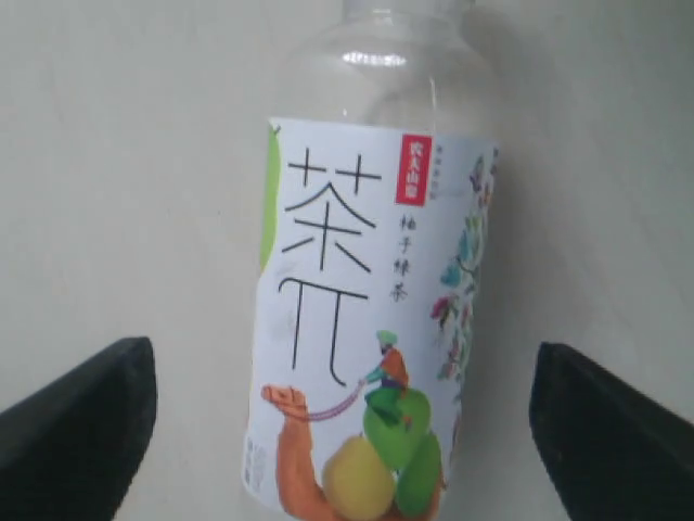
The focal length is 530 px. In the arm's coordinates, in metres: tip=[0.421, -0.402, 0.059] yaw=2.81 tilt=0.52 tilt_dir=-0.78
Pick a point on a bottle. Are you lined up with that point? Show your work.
Bottle: pixel (369, 327)
Going straight down, the gripper lands at: (381, 355)
Offset right in the picture ~ -0.003 m
Offset up in the picture ~ 0.006 m
Picture right, in the arm's axes = (cos(yaw), sin(yaw)) = (cos(2.81), sin(2.81)) = (-0.946, 0.326)
Picture up, in the arm's axes = (-sin(yaw), cos(yaw)) = (-0.326, -0.946)
Move = offset right * picture right + offset up * picture up = -0.003 * (-0.946, 0.326) + 0.006 * (-0.326, -0.946) = (0.001, -0.007) m
New position = tip + move = (0.421, -0.402) + (0.001, -0.007) = (0.422, -0.409) m
Length of the move = sqrt(0.001**2 + (-0.007)**2) = 0.007 m
Lined up (within 0.02 m)? 0.007 < 0.02, so yes
